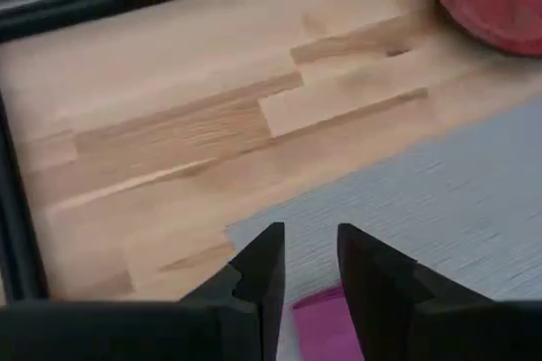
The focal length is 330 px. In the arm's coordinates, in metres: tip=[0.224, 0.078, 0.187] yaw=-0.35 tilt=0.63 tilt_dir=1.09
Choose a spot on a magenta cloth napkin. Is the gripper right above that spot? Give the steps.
Magenta cloth napkin: pixel (329, 342)
Going straight down, the gripper lands at: (279, 263)
Offset right in the image ≈ 0.044 m
Offset up in the image ≈ -0.067 m
Image right, in the arm's axes = (cos(yaw), sin(yaw)) = (cos(-0.35), sin(-0.35)) = (0.939, -0.343)
Image up, in the arm's axes = (-sin(yaw), cos(yaw)) = (0.343, 0.939)
Move = offset right × image right + offset up × image up = 0.044 × (0.939, -0.343) + (-0.067) × (0.343, 0.939) = (0.018, -0.078) m
Target = tip + move = (0.224, 0.078) + (0.018, -0.078) = (0.242, 0.000) m
Length of the move = √(0.018² + (-0.078)²) = 0.080 m
Lined up (within 0.02 m)? 0.080 ≥ 0.02, so no
